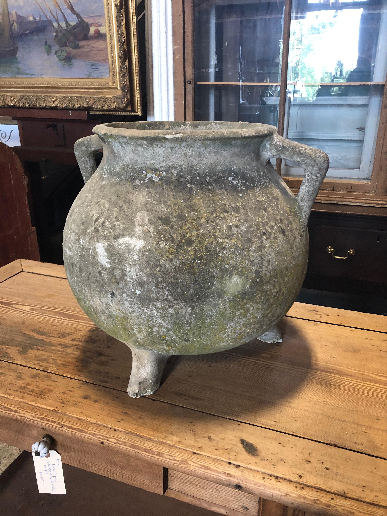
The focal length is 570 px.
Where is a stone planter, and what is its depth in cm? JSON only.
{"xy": [187, 237], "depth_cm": 100.7}
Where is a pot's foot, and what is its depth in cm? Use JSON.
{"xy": [145, 372], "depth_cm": 115.6}
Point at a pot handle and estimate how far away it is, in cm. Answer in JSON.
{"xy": [306, 162], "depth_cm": 109.3}
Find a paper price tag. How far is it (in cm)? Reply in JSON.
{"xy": [49, 473], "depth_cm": 118.2}
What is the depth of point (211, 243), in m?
1.008
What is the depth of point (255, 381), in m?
1.207
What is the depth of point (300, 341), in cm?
134.8
